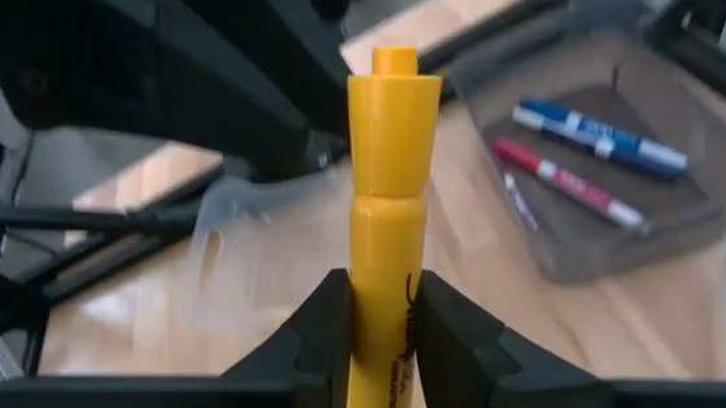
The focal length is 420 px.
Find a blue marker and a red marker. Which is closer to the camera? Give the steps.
Blue marker: pixel (618, 145), depth: about 32.6 cm
Red marker: pixel (513, 152), depth: about 36.3 cm
Comparison: 32.6 < 36.3
Closer: blue marker
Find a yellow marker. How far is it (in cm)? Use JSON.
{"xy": [393, 96], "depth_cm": 7.8}
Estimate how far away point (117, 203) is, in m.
0.573
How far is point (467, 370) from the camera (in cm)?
7.0
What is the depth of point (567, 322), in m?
0.289
